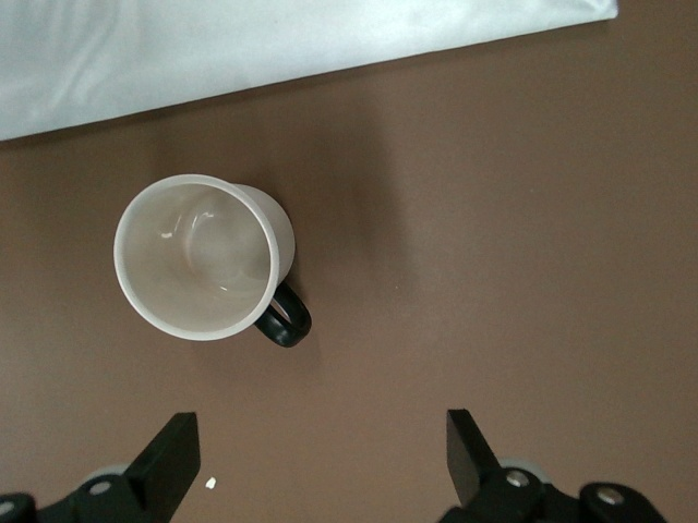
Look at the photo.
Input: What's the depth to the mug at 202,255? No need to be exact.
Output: 323 mm
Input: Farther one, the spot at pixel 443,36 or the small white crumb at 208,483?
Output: the small white crumb at 208,483
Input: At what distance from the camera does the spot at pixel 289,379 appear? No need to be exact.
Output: 337 mm
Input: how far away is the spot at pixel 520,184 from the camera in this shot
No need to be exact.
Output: 310 mm
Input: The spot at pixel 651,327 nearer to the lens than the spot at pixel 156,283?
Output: no
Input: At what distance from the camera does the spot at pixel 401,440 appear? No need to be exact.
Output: 342 mm
